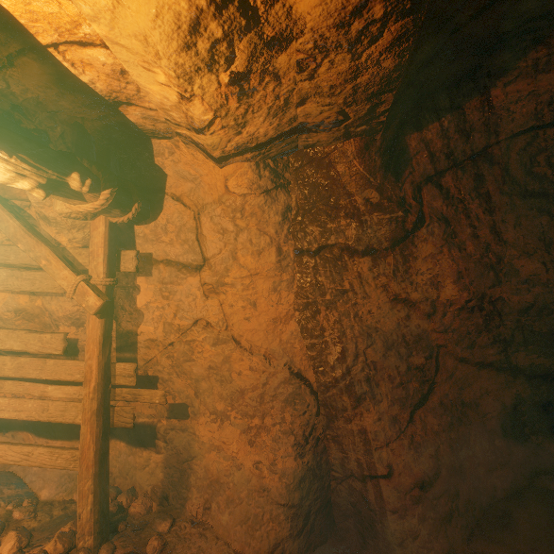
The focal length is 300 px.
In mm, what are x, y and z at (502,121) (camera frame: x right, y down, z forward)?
(2309, -1589, 3038)

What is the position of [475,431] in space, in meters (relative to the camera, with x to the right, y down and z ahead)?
(2.33, 1.82, 3.46)

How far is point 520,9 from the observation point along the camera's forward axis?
6.85ft

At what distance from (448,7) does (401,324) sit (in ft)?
9.04

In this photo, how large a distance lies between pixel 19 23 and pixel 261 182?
2.02 meters

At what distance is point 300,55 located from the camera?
6.24ft

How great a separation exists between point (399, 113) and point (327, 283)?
1.86 meters

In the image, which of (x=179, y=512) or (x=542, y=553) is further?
(x=179, y=512)

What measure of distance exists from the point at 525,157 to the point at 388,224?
62.2 inches

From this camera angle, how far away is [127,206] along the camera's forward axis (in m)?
3.10

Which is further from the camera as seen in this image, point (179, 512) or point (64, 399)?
point (64, 399)

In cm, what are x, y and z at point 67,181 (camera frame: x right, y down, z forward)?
(-159, -73, 236)

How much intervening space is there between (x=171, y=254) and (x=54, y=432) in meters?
3.01

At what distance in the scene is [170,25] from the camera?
5.00ft

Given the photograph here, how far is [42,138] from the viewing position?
287 cm

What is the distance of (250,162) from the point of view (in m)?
3.14

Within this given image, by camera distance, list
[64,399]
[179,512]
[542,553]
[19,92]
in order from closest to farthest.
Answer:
[19,92], [542,553], [179,512], [64,399]

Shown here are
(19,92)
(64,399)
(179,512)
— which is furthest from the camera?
(64,399)

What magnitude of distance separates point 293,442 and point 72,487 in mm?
3290

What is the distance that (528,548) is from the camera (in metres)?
2.83

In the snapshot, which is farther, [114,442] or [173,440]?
[114,442]

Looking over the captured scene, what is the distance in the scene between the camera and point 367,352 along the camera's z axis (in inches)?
134

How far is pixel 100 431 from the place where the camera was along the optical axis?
3.27 meters
